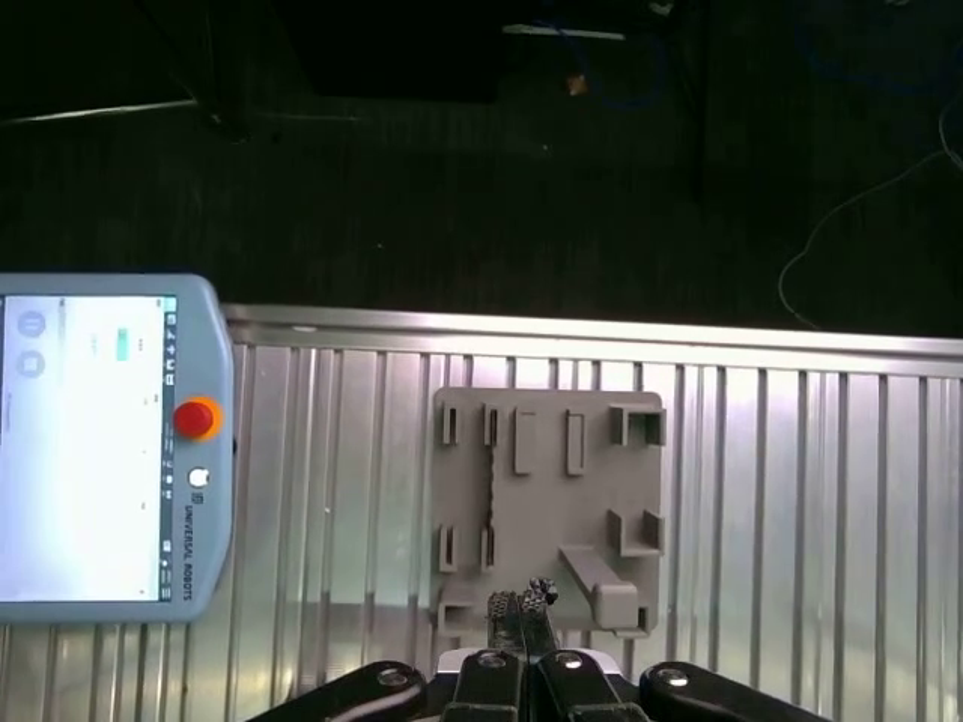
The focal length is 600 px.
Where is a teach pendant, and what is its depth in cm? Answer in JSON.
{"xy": [98, 436], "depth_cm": 50.3}
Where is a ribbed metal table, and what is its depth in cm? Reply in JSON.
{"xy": [811, 497], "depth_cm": 55.7}
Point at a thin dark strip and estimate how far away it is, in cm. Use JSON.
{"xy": [491, 489], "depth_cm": 53.5}
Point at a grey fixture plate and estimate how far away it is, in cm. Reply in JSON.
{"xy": [546, 506], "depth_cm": 54.0}
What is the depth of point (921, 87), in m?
1.475
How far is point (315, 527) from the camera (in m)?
0.538
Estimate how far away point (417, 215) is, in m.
1.399
